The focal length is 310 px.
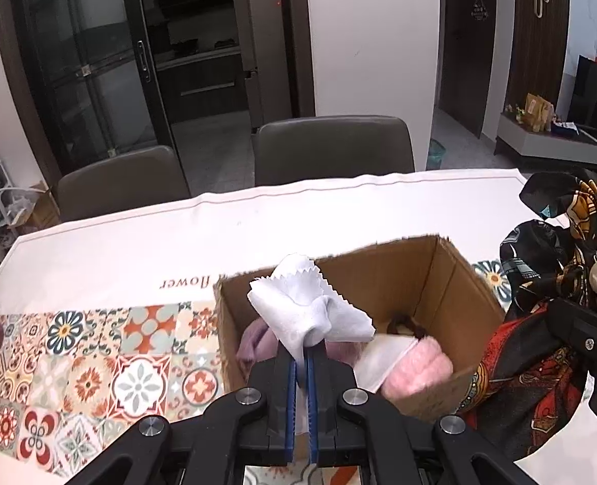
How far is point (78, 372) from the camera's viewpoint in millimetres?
365

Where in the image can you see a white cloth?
(309, 305)

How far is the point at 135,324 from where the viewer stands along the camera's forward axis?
432 millimetres

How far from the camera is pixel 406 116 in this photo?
1.41 metres

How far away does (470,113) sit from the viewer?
265.3 centimetres

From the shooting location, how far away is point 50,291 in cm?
49.8

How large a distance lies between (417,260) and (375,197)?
330mm

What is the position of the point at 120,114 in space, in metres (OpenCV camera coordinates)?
(-0.938, -0.685, 1.368)

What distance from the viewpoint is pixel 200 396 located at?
345 millimetres

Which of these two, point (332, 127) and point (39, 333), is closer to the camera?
point (39, 333)

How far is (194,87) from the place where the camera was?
2996 millimetres

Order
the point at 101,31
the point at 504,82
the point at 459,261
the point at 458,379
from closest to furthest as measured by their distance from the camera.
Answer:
the point at 458,379, the point at 459,261, the point at 101,31, the point at 504,82

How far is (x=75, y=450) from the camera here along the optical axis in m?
0.27

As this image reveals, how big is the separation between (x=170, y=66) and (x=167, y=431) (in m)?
3.49

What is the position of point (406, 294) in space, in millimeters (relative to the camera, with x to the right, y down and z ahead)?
(131, 62, 361)

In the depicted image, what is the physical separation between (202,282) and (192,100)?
323.8cm

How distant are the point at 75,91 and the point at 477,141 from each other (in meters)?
3.21

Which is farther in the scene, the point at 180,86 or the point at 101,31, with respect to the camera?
the point at 180,86
